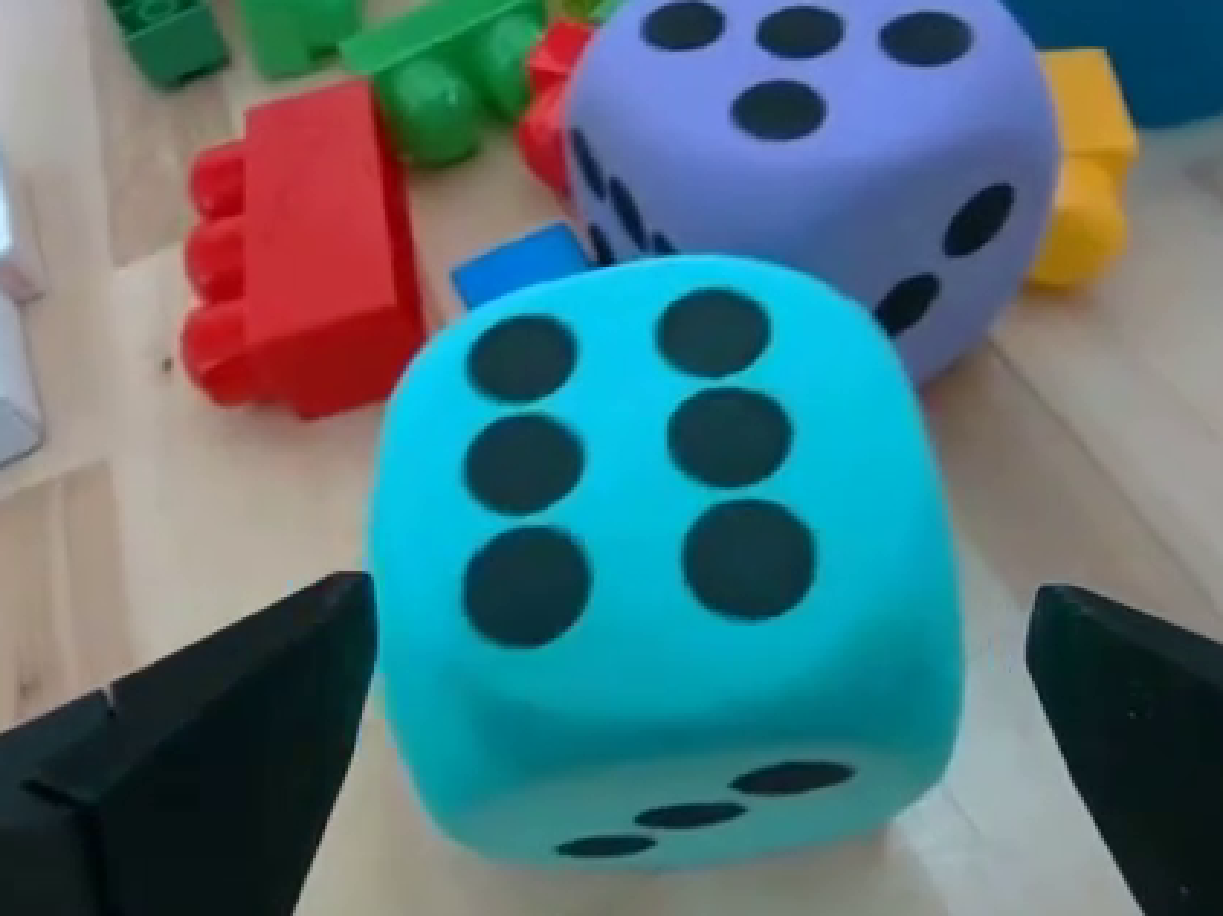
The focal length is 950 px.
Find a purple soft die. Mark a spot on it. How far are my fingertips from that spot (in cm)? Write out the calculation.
Where the fingertips would meet: at (709, 616), depth ≈ 10.9 cm
Purple soft die: at (812, 114), depth ≈ 16.8 cm
Forward = object depth − fingertip depth = 16.8 − 10.9 = 5.9 cm
Right of the fingertips ≈ 2.4 cm
Down from the fingertips ≈ -7.9 cm
Total distance = √(forward² + right² + down²) = √(5.9² + 2.4² + (-7.9)²) = 10.1 cm
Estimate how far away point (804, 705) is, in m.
0.099
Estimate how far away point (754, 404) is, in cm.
11.1
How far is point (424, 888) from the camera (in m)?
0.180
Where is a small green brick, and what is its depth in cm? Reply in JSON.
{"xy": [163, 18], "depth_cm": 32.9}
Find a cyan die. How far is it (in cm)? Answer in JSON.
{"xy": [665, 584], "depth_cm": 10.3}
